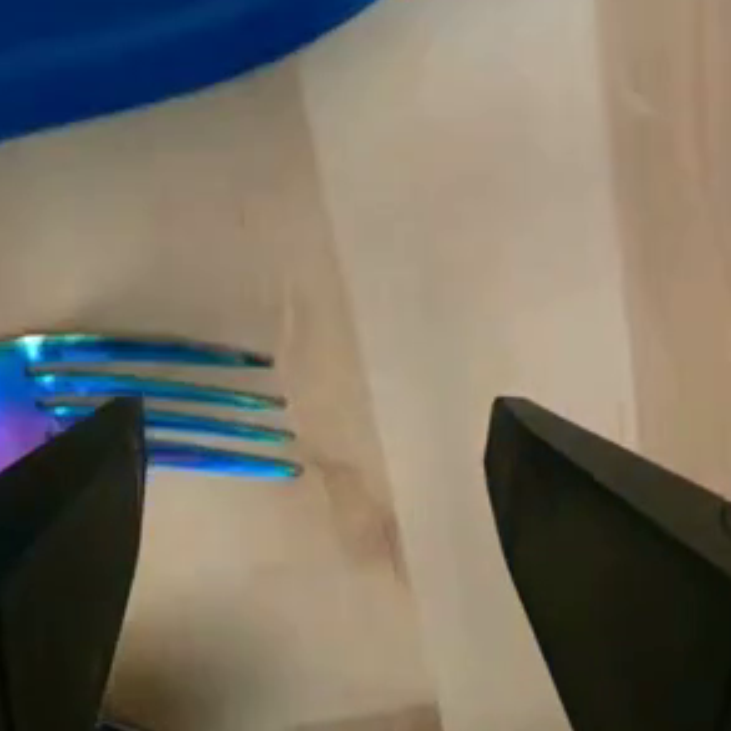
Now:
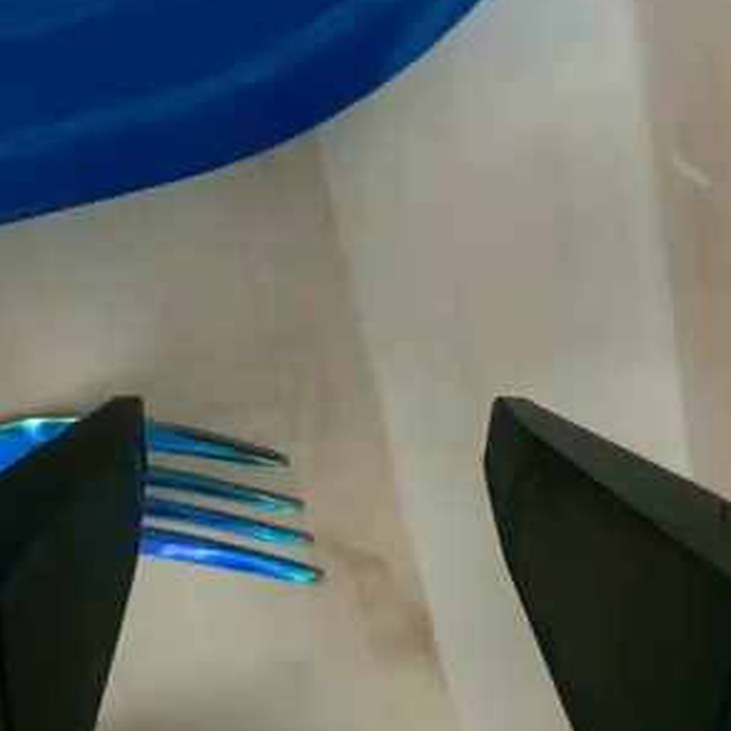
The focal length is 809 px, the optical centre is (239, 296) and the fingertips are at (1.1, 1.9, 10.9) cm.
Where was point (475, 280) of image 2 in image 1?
[442, 205]
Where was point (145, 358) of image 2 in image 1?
[135, 275]
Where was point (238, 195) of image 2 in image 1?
[220, 119]
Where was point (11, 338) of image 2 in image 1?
[3, 257]
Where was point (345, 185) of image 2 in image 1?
[321, 111]
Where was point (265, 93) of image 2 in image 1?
[244, 22]
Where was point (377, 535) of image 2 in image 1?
[350, 444]
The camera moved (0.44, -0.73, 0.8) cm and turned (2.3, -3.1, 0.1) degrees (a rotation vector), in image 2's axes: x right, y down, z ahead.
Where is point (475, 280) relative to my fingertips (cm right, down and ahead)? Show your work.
Same point in image 1: (442, 205)
Lens distortion: small
With the camera's turn undone = (442, 205) rotated by (-2.3, 3.1, -0.1) degrees = (488, 236)
Shift in y = 236 - 280 = -44 px
Pixels from centre = 236 - 296 = -60 px
Depth = (focal length * move down - pixels from centre * move ahead) / shift = (809 * (-0.73) - (-60) * 0.8) / (-44) = (-590.57 - (-48)) / (-44) = -542.57 / (-44) = 12.3 cm
Right of the camera = (x - centre x) * depth / focal length = (475 - 239) * 12.3 / 809 = 3.6 cm
Down from the camera = (y - centre y) * depth / focal length = (280 - 296) * 12.3 / 809 = -0.2 cm
Offset = (right, down, depth) - fingertips = (3.6, -0.2, 12.3) - (1.1, 1.9, 10.9) = (2.5, -2.1, 1.4) cm
Between the fingers? no
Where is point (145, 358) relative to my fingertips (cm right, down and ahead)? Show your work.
Same point in image 1: (135, 275)
Lens distortion: small
With the camera's turn undone = (135, 275) rotated by (-2.3, 3.1, -0.1) degrees = (179, 308)
Shift in y = 308 - 358 = -50 px
Pixels from centre = 308 - 296 = 12 px
Depth = (focal length * move down - pixels from centre * move ahead) / shift = (809 * (-0.73) - 12 * 0.8) / (-50) = (-590.57 - 9.6) / (-50) = -600.17 / (-50) = 12.0 cm
Right of the camera = (x - centre x) * depth / focal length = (145 - 239) * 12.0 / 809 = -1.4 cm
Down from the camera = (y - centre y) * depth / focal length = (358 - 296) * 12.0 / 809 = 0.9 cm
Offset = (right, down, depth) - fingertips = (-1.4, 0.9, 12.0) - (1.1, 1.9, 10.9) = (-2.5, -1.0, 1.1) cm
Between the fingers? maybe
